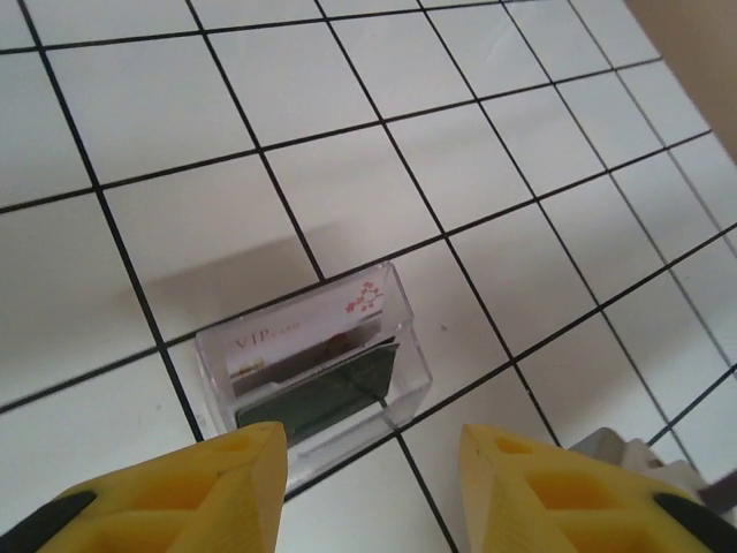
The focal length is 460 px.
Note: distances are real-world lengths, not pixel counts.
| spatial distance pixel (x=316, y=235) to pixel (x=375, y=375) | 4.0 inches |
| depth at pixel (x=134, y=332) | 9.5 inches |
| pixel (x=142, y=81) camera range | 11.5 inches |
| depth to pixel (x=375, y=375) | 9.5 inches |
